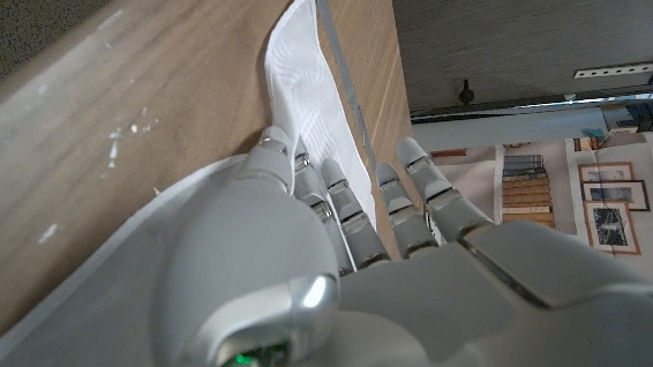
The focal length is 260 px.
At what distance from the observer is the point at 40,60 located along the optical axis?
6.8cm

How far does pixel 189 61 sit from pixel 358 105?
0.642ft

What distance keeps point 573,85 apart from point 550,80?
0.14m

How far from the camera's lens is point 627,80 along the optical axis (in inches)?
58.54

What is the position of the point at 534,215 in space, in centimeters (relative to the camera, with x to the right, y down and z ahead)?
(52.0, 7.4, 64.6)

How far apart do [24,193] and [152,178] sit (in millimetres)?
32

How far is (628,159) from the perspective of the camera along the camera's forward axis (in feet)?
2.04

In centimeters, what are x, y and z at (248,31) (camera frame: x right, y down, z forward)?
(-4.0, -7.1, 13.4)

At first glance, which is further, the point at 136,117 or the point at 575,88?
the point at 575,88

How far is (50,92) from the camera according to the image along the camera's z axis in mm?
69

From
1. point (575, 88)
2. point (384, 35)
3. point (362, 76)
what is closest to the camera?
point (362, 76)

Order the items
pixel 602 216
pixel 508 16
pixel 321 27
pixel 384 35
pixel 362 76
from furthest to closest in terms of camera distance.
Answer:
pixel 508 16, pixel 602 216, pixel 384 35, pixel 362 76, pixel 321 27

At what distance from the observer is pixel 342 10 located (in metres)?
0.24

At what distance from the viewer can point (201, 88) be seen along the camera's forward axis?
11.0cm

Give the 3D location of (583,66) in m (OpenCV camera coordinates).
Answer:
(1.414, -0.590, 1.467)

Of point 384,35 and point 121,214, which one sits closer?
point 121,214

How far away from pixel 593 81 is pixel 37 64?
7.289 feet

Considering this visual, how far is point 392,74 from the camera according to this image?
398mm

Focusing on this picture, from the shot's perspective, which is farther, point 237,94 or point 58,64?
point 237,94

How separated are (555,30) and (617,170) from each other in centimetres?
109.1

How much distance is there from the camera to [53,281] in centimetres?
7.0

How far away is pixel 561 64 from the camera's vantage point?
58.31 inches

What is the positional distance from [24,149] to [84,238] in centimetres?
2.6
